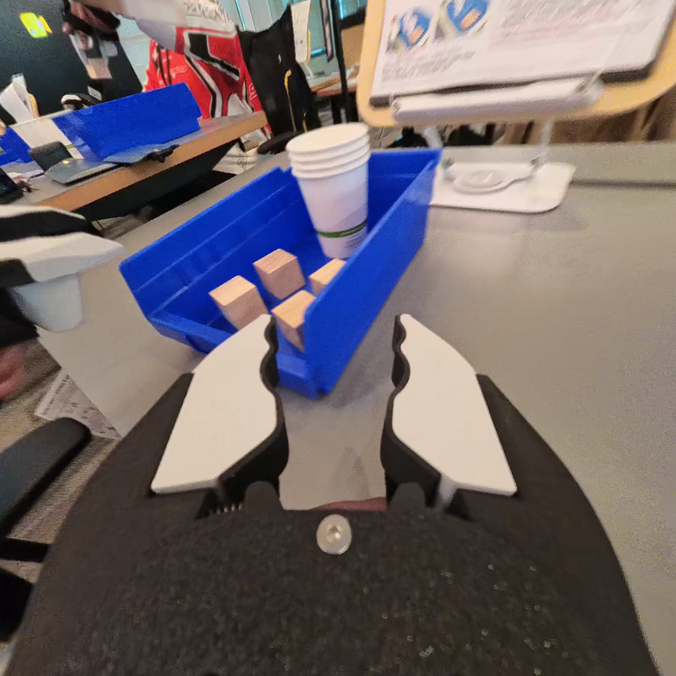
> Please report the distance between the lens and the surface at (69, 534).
The z-distance from the camera to the surface at (69, 534) is 5.2cm.
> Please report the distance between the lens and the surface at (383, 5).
The z-distance from the camera to the surface at (383, 5) is 35.7cm.
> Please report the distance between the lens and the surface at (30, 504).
The z-distance from the camera to the surface at (30, 504) is 27.5cm.
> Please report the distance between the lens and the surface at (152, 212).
The z-distance from the camera to the surface at (152, 212) is 73.8cm.
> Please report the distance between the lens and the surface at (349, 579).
The z-distance from the camera to the surface at (349, 579) is 4.4cm.
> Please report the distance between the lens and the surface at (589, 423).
The z-distance from the camera to the surface at (589, 423) is 18.9cm.
